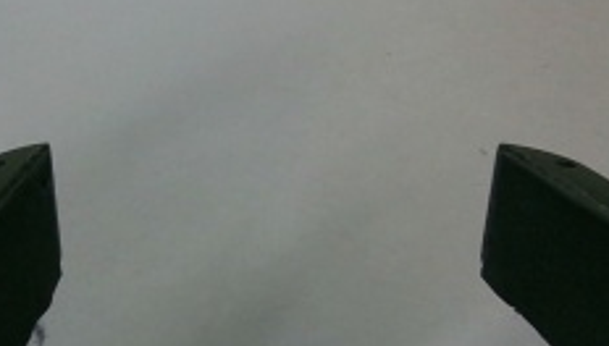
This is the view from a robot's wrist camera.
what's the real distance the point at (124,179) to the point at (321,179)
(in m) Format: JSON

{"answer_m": 0.060}

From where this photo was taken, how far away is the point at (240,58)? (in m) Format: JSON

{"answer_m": 0.193}

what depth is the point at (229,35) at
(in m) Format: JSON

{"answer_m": 0.198}

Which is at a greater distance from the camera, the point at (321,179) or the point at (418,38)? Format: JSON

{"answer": "point at (418,38)"}

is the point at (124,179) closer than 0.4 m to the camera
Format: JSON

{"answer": true}

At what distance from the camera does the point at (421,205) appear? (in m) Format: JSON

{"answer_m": 0.173}

